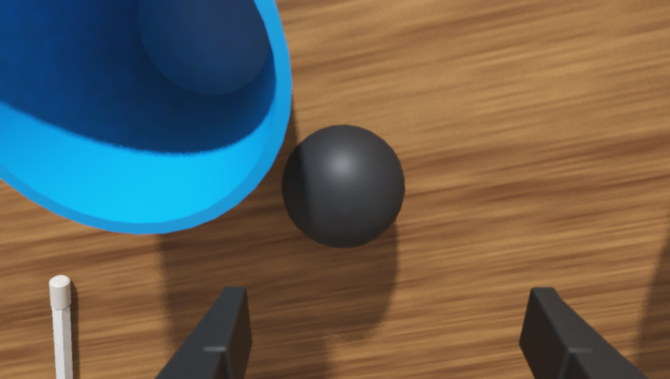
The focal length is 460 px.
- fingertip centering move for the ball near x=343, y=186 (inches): left by 0.4; up by 0.4
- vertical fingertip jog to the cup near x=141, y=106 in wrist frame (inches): up by 1.2
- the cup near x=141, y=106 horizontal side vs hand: left
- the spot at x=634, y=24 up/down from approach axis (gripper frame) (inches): up by 2.1
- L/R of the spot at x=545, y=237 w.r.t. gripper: right
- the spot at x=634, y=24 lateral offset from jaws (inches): right by 3.5
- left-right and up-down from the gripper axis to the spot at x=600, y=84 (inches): right by 3.3; up by 1.3
